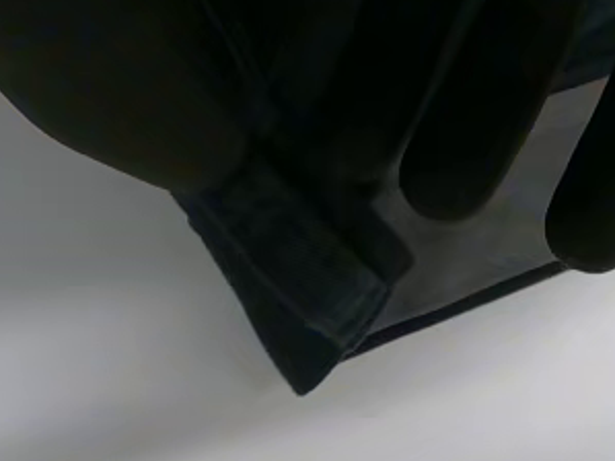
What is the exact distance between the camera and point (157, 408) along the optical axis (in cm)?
16.8

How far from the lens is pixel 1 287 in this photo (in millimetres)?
159

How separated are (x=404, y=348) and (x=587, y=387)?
54 millimetres

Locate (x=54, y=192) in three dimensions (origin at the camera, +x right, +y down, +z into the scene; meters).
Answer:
(-0.050, -0.008, 0.164)

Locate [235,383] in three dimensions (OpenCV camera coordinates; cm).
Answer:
(-1.5, 3.3, 17.3)

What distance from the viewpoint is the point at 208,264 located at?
174 millimetres

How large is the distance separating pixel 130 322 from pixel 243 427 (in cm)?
3.3

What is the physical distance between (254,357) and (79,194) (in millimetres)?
50

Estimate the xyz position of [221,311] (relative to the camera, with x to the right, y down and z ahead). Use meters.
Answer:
(-0.018, 0.017, 0.173)

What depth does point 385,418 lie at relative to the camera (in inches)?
7.25

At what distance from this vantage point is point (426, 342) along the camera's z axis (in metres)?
0.189

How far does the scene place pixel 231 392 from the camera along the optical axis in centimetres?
17.3

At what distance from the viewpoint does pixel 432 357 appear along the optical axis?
0.189 metres

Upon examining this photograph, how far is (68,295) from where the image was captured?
0.163m

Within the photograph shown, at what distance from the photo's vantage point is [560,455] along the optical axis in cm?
20.0
